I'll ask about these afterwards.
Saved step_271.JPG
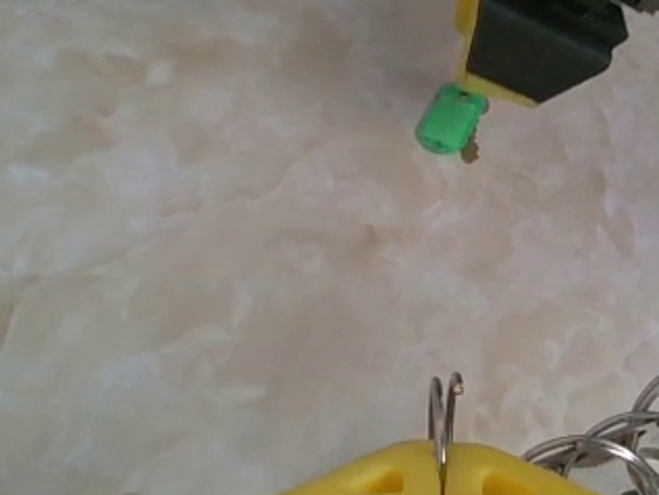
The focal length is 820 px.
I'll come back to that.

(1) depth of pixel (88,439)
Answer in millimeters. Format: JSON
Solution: {"value_mm": 282}
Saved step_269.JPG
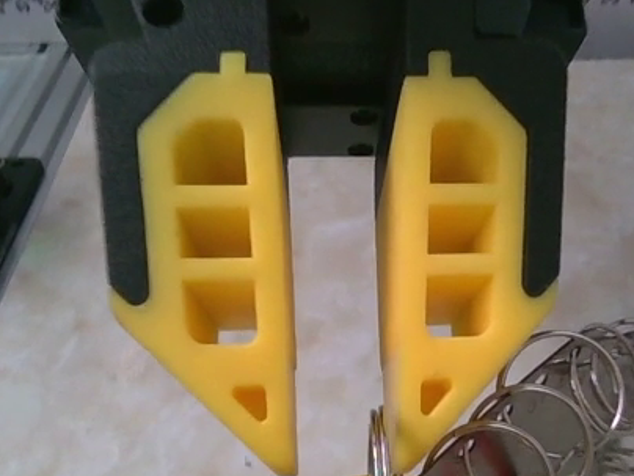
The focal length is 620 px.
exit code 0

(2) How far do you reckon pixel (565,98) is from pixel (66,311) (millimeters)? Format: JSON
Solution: {"value_mm": 400}
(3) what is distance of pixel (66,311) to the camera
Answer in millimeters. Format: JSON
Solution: {"value_mm": 431}
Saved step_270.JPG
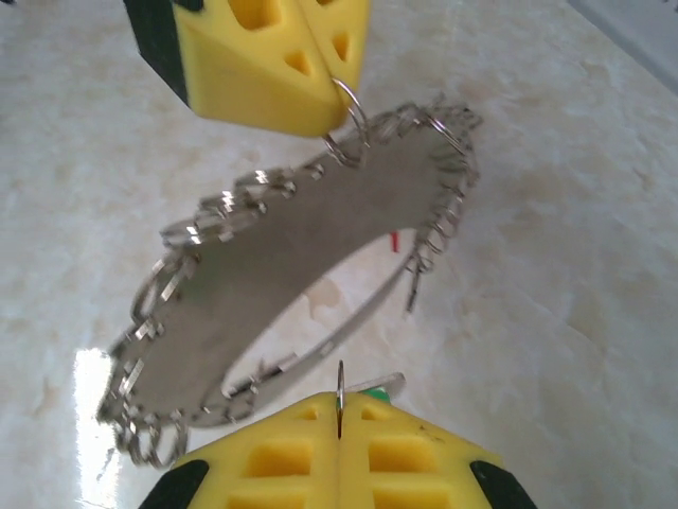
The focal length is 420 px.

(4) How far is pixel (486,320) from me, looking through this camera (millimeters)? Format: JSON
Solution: {"value_mm": 301}
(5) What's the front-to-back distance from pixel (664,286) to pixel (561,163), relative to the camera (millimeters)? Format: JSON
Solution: {"value_mm": 64}
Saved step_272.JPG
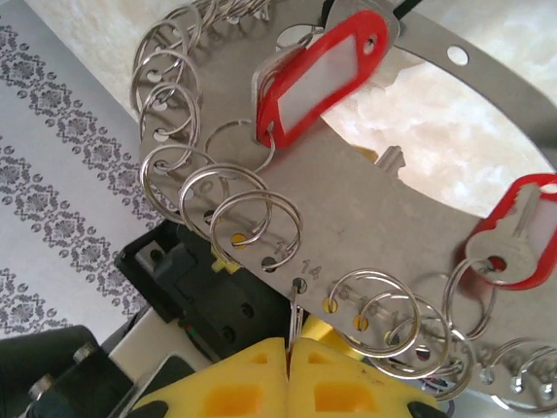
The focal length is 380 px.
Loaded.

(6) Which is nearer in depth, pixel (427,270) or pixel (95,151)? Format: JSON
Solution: {"value": "pixel (427,270)"}
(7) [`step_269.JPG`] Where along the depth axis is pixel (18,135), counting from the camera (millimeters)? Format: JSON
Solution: {"value_mm": 585}
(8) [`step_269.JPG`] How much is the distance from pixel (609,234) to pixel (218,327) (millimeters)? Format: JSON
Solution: {"value_mm": 418}
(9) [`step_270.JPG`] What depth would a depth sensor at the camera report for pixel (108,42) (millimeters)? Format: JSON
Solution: {"value_mm": 466}
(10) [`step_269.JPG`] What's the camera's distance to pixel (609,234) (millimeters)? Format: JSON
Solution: {"value_mm": 454}
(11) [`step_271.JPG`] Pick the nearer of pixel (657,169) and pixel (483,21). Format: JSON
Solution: {"value": "pixel (483,21)"}
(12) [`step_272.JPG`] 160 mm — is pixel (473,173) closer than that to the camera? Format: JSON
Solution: {"value": false}
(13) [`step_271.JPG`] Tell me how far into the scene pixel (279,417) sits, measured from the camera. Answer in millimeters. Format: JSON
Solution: {"value_mm": 292}
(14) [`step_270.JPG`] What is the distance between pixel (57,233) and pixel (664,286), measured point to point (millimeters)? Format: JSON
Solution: {"value_mm": 480}
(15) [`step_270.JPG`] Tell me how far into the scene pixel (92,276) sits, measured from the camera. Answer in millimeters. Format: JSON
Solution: {"value_mm": 314}
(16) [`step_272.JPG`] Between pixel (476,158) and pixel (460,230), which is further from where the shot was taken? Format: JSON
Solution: {"value": "pixel (476,158)"}
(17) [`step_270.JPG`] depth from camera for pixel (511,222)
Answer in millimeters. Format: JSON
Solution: {"value_mm": 346}
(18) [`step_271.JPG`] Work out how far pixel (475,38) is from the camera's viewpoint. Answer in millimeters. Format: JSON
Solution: {"value_mm": 305}
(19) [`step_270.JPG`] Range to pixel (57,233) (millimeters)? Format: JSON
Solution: {"value_mm": 333}
